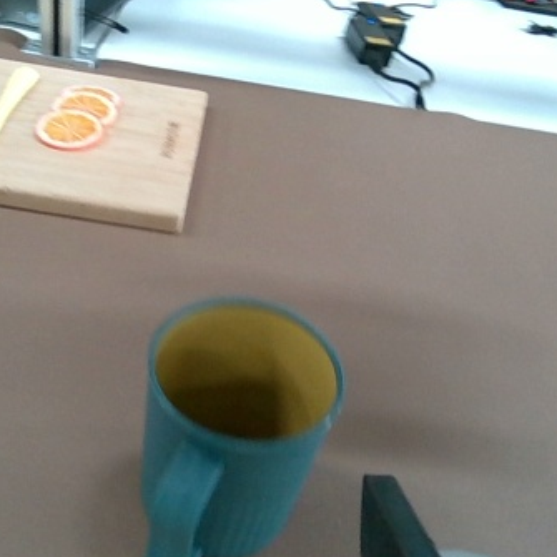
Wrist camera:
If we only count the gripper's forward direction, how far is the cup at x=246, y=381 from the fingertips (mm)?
144 mm

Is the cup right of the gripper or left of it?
Right

